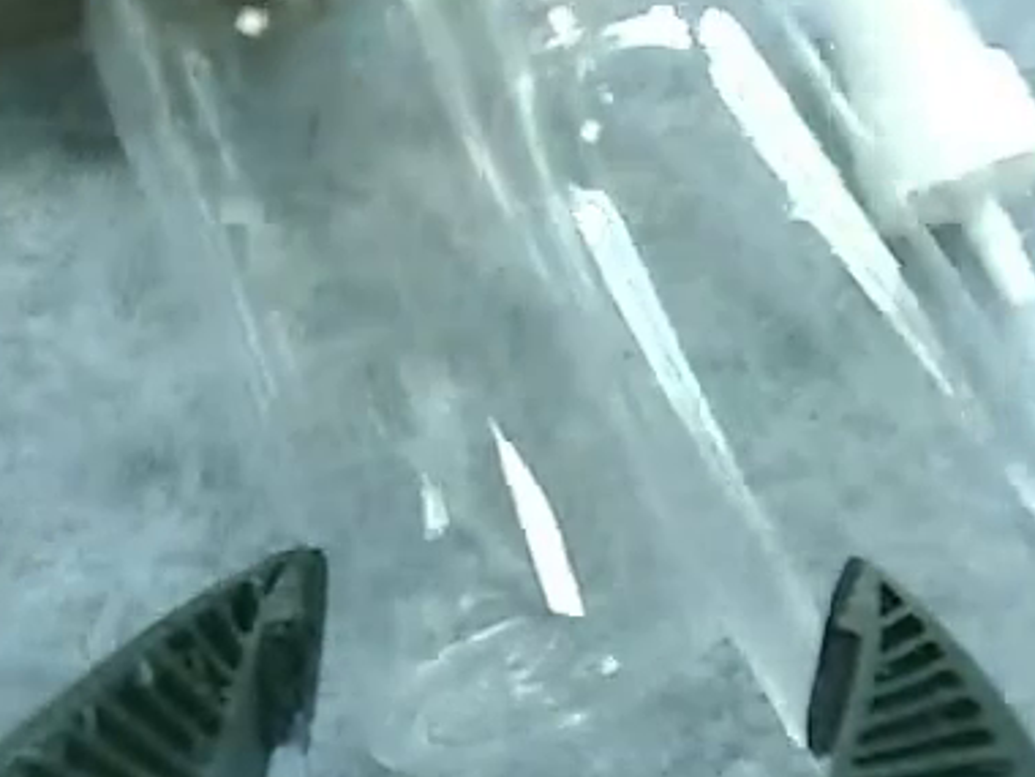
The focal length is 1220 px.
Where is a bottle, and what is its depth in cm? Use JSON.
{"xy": [494, 396], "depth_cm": 16.2}
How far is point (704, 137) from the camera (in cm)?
17.7
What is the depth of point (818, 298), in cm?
17.3
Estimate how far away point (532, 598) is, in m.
0.156
